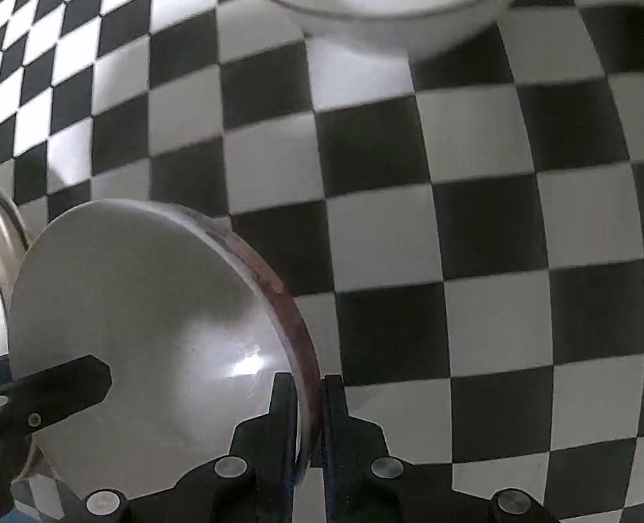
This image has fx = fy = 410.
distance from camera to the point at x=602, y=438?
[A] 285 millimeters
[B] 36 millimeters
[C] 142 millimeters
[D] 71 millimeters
C
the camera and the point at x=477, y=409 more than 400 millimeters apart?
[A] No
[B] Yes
A
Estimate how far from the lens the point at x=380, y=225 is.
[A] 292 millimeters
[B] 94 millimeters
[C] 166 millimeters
C
